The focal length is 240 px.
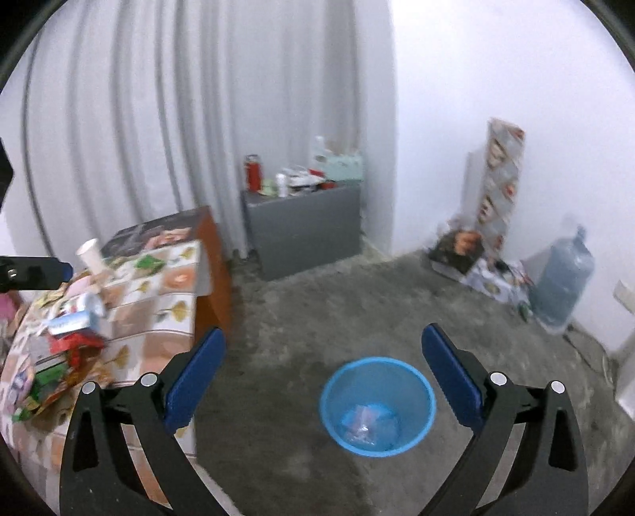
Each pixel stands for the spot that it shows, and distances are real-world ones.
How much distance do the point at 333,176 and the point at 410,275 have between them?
622 millimetres

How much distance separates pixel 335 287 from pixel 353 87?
3.705 ft

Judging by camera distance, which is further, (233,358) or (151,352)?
(233,358)

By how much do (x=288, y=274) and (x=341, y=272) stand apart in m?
0.27

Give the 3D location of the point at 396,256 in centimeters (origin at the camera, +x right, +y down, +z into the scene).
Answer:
(39.6, -2.7, 132.2)

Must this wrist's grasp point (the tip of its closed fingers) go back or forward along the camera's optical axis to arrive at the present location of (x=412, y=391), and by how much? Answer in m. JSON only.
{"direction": "forward", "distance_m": 0.384}

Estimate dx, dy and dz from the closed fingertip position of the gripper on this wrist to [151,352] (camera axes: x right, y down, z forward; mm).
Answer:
(-258, 98, 148)

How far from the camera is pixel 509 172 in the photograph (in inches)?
32.79

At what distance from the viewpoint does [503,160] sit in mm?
828

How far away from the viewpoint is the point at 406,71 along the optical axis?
2.679ft

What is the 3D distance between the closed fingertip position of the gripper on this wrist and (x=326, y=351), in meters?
0.76

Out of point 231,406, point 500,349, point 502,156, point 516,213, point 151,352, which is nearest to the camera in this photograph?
point 151,352

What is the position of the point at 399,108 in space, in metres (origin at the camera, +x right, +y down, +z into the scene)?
(0.336, -0.688, 0.907)

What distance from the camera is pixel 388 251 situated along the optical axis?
4.312 feet

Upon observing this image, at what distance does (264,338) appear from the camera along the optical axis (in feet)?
2.92

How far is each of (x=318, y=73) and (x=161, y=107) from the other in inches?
32.29

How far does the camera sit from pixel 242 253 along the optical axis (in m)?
1.34

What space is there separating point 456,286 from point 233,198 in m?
1.20

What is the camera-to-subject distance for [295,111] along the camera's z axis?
111.8cm

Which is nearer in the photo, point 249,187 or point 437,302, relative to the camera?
point 437,302

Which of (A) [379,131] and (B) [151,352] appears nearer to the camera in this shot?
(B) [151,352]

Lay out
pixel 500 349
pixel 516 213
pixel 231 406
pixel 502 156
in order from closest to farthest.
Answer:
pixel 231 406, pixel 500 349, pixel 502 156, pixel 516 213

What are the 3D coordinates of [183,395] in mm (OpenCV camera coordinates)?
(-48, 46, 64)

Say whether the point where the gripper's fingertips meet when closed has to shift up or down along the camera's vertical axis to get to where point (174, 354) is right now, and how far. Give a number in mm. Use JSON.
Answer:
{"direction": "down", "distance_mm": 101}

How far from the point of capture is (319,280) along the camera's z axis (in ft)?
3.90

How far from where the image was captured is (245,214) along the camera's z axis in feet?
3.81

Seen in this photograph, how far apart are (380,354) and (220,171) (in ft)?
3.58
